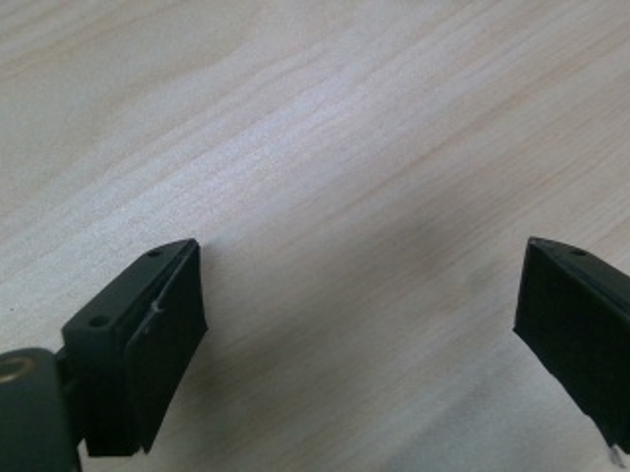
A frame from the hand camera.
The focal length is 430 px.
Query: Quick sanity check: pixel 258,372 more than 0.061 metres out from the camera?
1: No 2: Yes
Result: 2
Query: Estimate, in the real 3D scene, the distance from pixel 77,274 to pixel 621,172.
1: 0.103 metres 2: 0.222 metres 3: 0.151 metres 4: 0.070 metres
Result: 3
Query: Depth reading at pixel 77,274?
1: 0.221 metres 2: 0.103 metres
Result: 2
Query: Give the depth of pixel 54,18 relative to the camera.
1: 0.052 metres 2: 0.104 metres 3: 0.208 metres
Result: 2
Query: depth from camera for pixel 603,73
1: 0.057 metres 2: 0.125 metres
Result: 2
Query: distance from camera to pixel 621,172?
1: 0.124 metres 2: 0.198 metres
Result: 1
